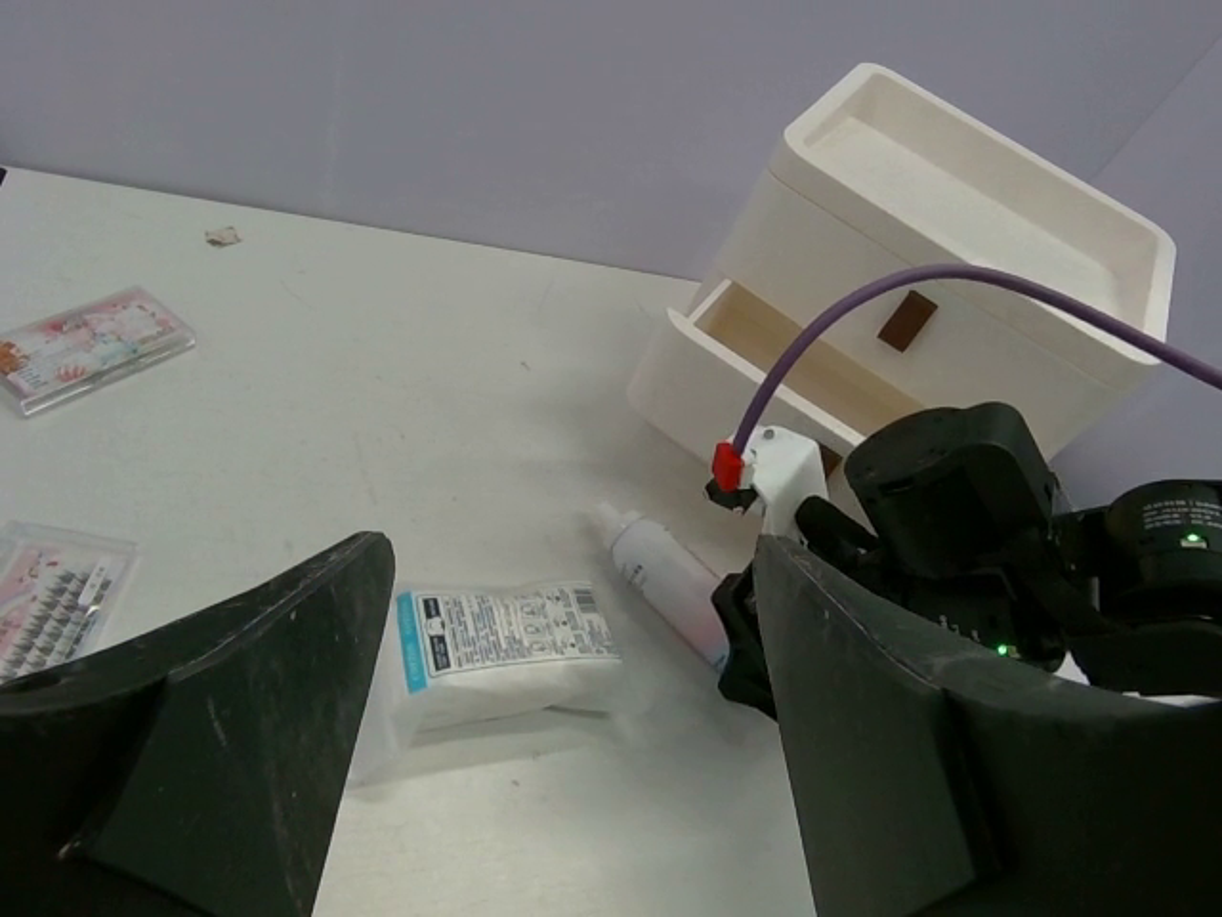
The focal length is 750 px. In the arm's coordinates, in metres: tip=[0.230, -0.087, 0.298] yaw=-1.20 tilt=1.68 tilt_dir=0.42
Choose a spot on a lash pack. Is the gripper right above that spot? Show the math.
Lash pack: pixel (58, 595)
Going straight down, the gripper lands: below the image
Error right in the image ≈ -0.187 m
Error up in the image ≈ 0.132 m
Image right, in the arm's axes = (cos(yaw), sin(yaw)) = (cos(-1.20), sin(-1.20)) = (0.362, -0.932)
Image up, in the arm's axes = (-sin(yaw), cos(yaw)) = (0.932, 0.362)
Move = error right × image right + error up × image up = -0.187 × (0.362, -0.932) + 0.132 × (0.932, 0.362) = (0.055, 0.222) m
Target = tip + move = (0.230, -0.087) + (0.055, 0.222) = (0.285, 0.135) m
Length of the move = √(0.055² + 0.222²) = 0.229 m
Lined up (within 0.02 m)? 0.229 ≥ 0.02, so no
